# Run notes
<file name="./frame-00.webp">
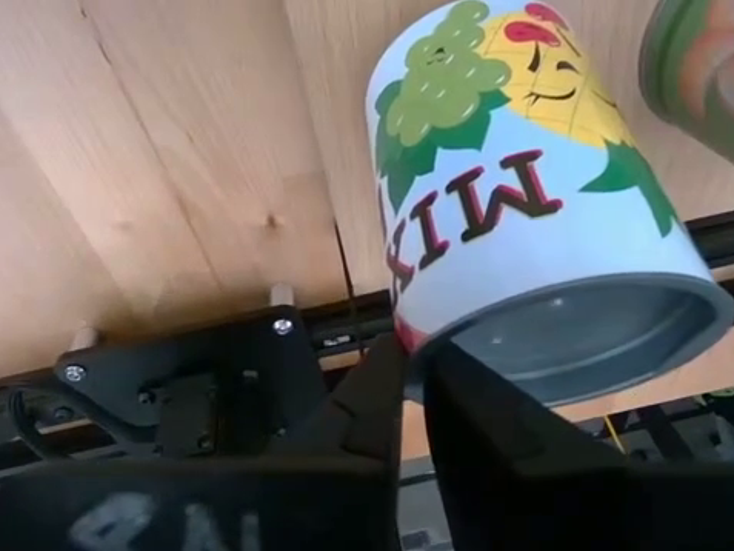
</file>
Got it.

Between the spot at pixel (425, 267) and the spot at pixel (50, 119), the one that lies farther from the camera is the spot at pixel (50, 119).
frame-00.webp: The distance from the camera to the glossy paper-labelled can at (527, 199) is 90 mm.
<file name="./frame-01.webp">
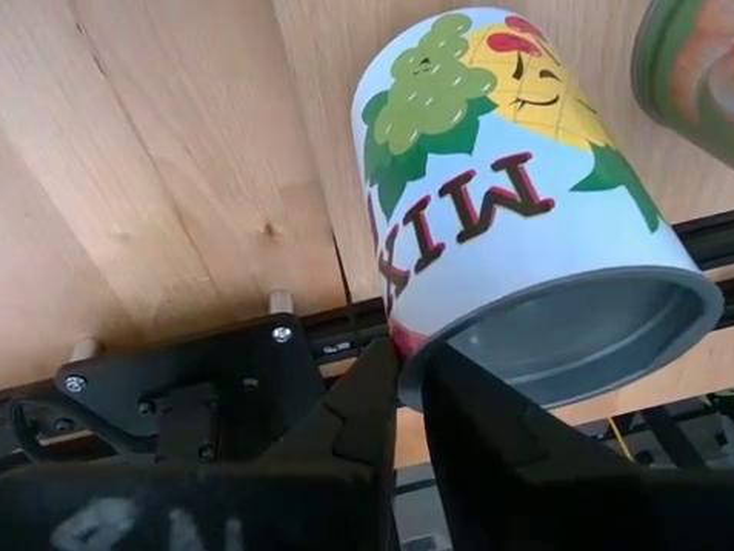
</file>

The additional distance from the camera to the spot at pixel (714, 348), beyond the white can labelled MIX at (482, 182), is 241 mm.
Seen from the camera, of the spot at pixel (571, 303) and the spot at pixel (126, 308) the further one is the spot at pixel (126, 308).
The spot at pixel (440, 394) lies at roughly 86 mm from the camera.
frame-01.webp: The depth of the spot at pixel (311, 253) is 240 mm.
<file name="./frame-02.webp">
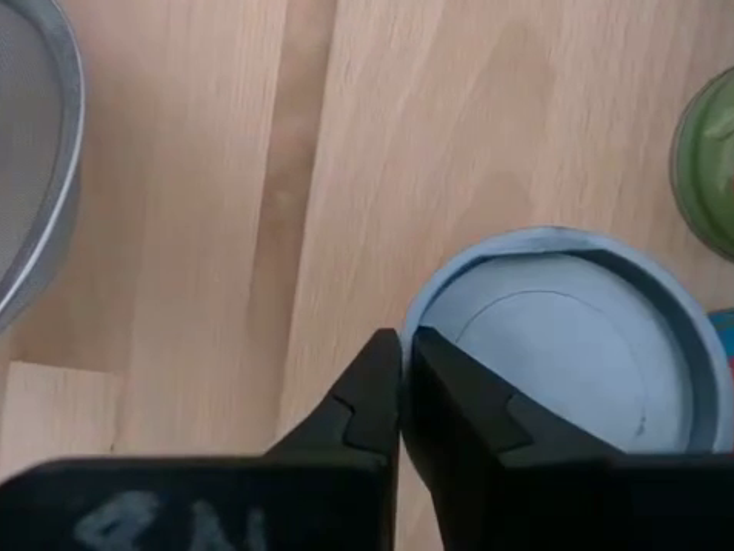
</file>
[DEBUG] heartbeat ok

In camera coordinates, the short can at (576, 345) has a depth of 108 mm.
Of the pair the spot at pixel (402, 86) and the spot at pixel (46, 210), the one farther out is the spot at pixel (402, 86).
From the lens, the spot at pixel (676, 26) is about 158 mm away.
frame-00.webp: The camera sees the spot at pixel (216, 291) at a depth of 249 mm.
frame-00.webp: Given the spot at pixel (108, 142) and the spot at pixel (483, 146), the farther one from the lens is the spot at pixel (108, 142).
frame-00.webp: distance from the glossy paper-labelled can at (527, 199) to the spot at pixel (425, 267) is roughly 22 mm
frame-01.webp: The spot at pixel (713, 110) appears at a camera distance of 134 mm.
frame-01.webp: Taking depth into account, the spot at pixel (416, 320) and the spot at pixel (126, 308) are 196 mm apart.
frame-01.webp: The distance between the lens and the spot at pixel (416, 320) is 95 mm.
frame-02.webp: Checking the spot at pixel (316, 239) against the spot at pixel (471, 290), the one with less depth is the spot at pixel (471, 290).
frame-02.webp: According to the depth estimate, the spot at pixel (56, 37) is 135 mm from the camera.
